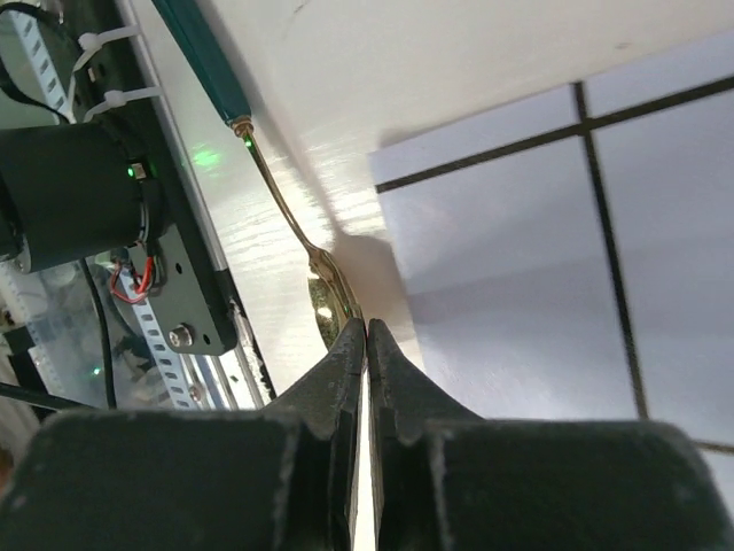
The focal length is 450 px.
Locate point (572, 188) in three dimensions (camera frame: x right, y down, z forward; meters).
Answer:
(0.049, -0.021, 0.109)

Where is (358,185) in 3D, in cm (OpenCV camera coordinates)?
(-0.4, -3.0, 15.1)

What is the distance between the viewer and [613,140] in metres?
0.10

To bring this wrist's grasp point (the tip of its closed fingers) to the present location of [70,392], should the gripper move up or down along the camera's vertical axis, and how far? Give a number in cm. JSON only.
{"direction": "down", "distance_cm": 12.8}

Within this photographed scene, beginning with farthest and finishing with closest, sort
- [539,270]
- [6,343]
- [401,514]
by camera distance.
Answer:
[6,343] → [539,270] → [401,514]

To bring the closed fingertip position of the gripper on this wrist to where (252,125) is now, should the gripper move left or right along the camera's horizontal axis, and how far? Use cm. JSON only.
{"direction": "left", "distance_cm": 4.4}

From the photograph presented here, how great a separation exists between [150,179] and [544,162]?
0.576ft

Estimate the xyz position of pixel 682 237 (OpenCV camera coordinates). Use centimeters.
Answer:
(6.9, -0.8, 9.8)

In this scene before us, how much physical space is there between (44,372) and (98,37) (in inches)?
22.68

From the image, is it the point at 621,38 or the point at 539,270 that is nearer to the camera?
the point at 621,38

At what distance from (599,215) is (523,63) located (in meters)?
0.04

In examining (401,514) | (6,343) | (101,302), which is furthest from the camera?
(6,343)

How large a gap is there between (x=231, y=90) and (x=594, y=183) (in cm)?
13.2

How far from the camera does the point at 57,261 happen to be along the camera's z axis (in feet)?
0.64

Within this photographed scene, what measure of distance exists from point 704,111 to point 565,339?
6.2cm

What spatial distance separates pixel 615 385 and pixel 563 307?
2.5cm

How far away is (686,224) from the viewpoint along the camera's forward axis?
0.10m

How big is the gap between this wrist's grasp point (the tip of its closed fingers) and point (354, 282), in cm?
2.4

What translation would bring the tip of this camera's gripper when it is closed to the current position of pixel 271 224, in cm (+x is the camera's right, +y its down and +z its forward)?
(-4.0, -3.8, 3.9)

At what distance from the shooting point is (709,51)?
0.09m

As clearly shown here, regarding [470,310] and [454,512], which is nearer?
[454,512]

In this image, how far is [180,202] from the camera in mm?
215

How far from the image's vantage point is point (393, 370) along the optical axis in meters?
0.10

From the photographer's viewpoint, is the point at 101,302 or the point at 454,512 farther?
the point at 101,302

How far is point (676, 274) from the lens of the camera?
0.10 meters

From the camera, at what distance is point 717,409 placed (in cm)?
10.6

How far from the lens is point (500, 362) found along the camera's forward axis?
0.457 ft
